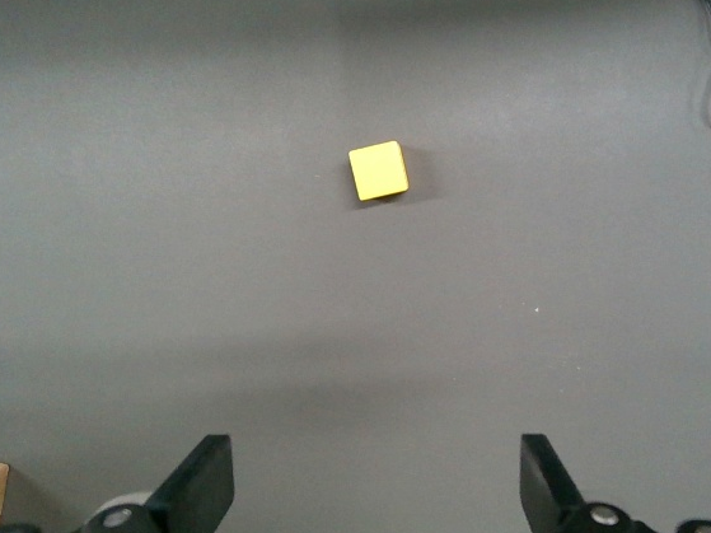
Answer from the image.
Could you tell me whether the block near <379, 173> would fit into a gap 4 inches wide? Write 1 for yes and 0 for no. 1
